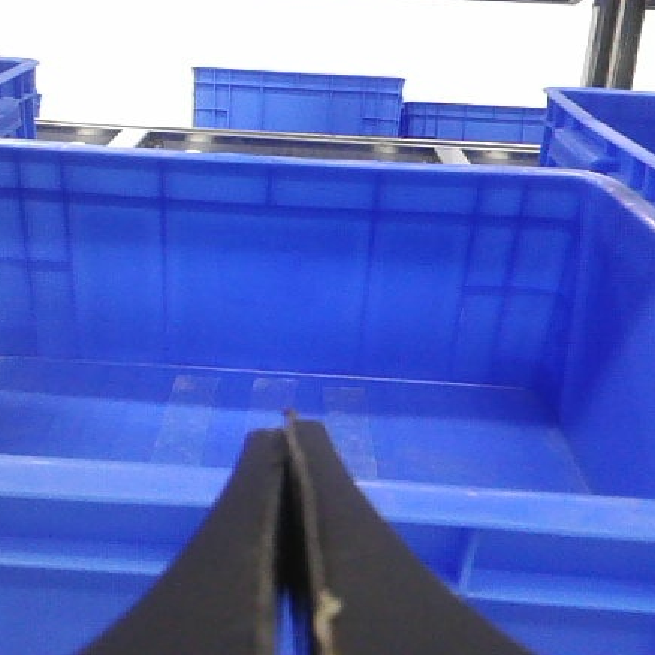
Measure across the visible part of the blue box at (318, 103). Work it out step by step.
Real size ≈ 41.2 cm
Opposite edges: (195, 97), (399, 107)
Apparent size = √((399 - 195)² + (107 - 97)²) = 204 px
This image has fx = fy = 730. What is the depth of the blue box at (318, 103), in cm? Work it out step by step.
Depth = focal length · real size / apparent size = 730 · 41.2 / 204 = 147.4 cm
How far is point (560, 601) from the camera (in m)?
0.194
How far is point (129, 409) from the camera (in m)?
0.485
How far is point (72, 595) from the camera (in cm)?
20.6
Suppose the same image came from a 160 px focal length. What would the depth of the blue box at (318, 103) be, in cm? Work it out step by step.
Depth = focal length · real size / apparent size = 160 · 41.2 / 204 = 32.3 cm
